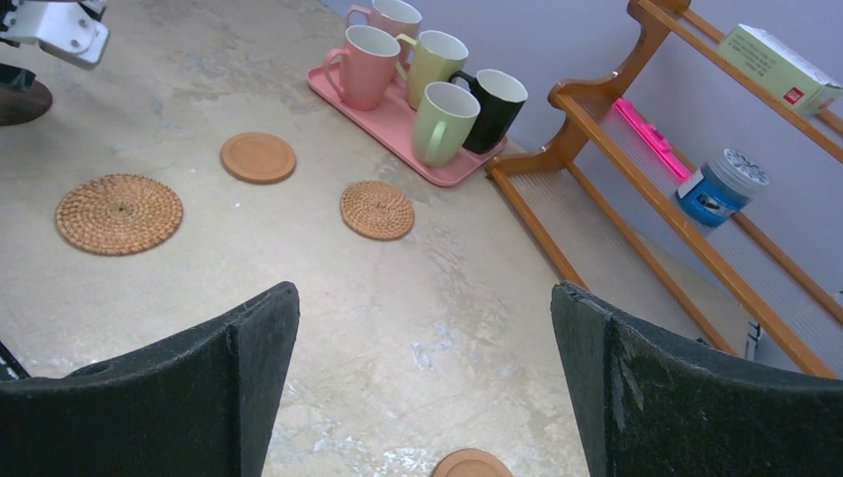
1. what move in the camera's directions, left/right, up/down and forward/back, gets the cup near (370,52) to where the tan coaster near (255,154) is? I need it in cm.
13.9 centimetres to the left, 15.3 centimetres down, 5.0 centimetres back.
2. Which horizontal direction in the frame leads the cup to the woven disc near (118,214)?
Left.
3. With the woven disc as the reference, is the cup down or up on screen?
Up.
4. In terms of width, is the tan coaster near (255,154) smaller than 20 centimetres?
Yes.
